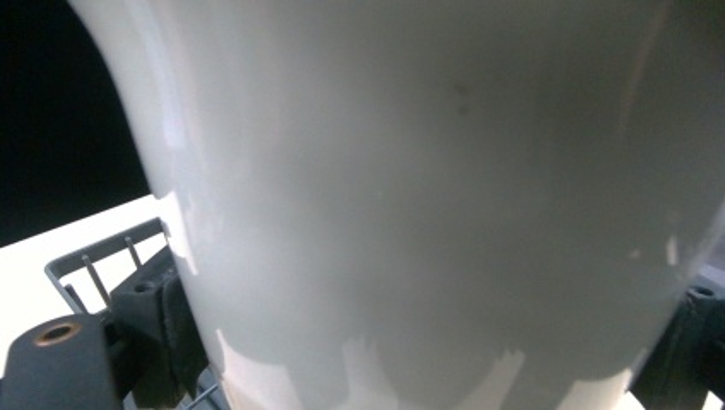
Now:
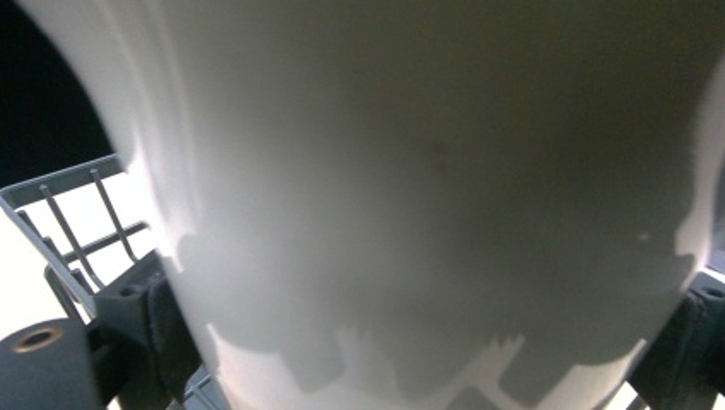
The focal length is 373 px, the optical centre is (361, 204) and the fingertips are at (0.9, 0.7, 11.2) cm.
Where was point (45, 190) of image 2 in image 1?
[86, 259]
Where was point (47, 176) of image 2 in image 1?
[88, 247]
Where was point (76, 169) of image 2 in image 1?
[113, 238]
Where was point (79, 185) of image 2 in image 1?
[115, 251]
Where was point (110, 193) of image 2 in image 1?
[140, 255]
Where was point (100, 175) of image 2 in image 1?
[132, 241]
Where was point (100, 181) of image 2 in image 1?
[132, 247]
